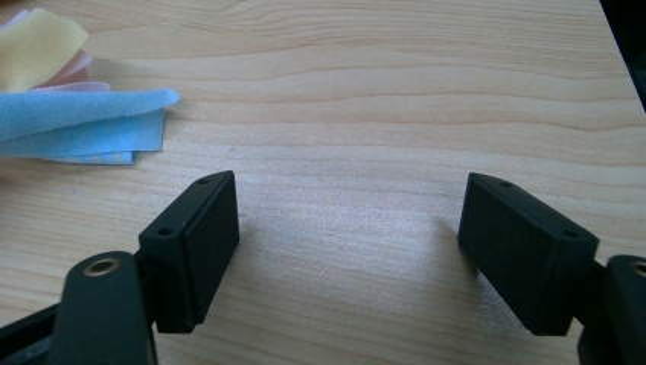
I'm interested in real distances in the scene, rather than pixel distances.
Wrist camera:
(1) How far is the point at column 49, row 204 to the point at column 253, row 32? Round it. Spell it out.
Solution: ten centimetres
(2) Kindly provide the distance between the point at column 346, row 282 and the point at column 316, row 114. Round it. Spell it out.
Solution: six centimetres
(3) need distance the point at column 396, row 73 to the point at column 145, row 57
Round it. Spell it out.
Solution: eleven centimetres
